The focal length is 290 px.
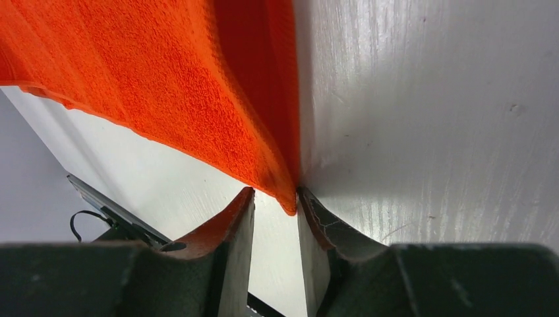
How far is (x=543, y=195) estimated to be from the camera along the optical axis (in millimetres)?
83

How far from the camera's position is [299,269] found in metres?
0.21

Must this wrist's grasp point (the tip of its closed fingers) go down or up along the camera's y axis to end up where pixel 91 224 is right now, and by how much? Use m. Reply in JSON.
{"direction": "down", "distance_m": 0.171}

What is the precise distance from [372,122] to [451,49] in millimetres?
34

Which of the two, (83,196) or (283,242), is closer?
(283,242)

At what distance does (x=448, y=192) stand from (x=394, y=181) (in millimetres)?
19

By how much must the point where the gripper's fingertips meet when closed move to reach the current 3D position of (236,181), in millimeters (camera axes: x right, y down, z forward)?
(-27, -2, 44)

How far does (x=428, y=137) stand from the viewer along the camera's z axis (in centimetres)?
9.4

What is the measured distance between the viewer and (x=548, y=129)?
0.07m

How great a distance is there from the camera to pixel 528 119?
7.5 cm

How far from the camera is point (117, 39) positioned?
0.17 metres

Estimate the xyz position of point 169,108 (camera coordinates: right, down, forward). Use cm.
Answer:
(-6.8, -3.2, 17.7)

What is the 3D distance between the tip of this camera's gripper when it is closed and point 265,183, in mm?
10

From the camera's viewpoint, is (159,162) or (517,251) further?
(159,162)

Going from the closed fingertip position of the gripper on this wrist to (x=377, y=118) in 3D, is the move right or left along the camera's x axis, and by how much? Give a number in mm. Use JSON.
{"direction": "right", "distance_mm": 37}

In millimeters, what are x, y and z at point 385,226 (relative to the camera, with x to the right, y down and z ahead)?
(49, 30, 130)

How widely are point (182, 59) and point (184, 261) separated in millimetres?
127

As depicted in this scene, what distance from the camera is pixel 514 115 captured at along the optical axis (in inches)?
3.01

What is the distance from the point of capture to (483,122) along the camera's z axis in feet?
0.27

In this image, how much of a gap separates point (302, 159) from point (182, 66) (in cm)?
7.9

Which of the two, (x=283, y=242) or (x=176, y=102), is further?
(x=283, y=242)

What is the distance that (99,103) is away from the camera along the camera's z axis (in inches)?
9.39

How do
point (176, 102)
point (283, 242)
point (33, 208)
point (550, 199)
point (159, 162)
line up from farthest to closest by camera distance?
1. point (33, 208)
2. point (159, 162)
3. point (283, 242)
4. point (176, 102)
5. point (550, 199)

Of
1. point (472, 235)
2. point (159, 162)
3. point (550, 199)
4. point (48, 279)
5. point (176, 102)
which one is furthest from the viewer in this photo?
point (159, 162)

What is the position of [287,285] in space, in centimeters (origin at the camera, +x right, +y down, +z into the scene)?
(0.8, 10.7, 24.3)

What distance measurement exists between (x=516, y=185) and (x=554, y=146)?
0.02 metres
